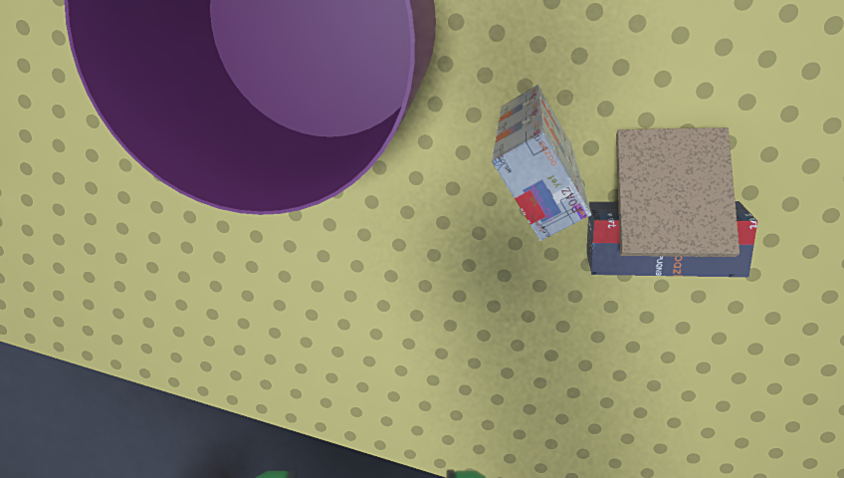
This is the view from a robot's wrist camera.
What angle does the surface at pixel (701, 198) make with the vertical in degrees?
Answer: 52°.
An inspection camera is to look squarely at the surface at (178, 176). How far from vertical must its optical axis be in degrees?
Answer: 88°.
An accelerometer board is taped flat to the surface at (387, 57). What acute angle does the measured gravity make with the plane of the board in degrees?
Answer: 90°.
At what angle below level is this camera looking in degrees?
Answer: 66°.
